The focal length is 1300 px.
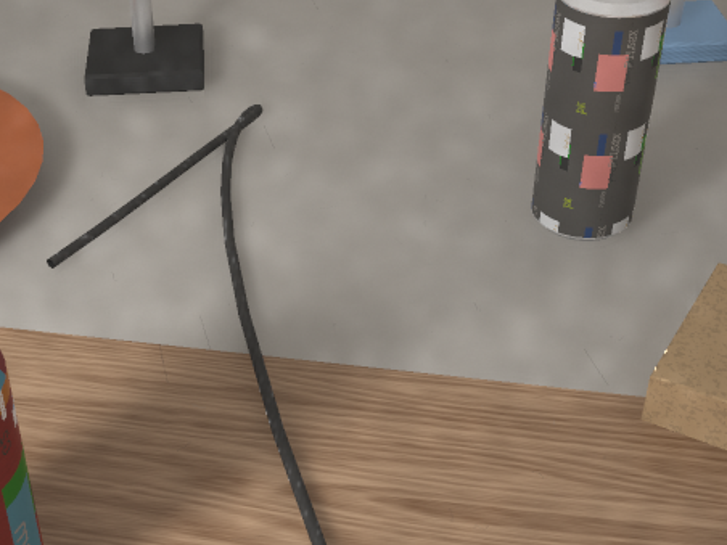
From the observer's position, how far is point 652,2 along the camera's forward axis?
61.8cm

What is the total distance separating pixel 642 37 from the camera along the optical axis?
622 mm

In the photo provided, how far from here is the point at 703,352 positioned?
58.1cm

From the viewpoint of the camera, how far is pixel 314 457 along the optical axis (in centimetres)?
56.1

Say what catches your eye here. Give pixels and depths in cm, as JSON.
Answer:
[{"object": "can", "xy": [599, 98], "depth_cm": 63.9}]

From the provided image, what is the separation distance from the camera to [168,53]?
0.83m

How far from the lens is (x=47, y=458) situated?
1.827 feet
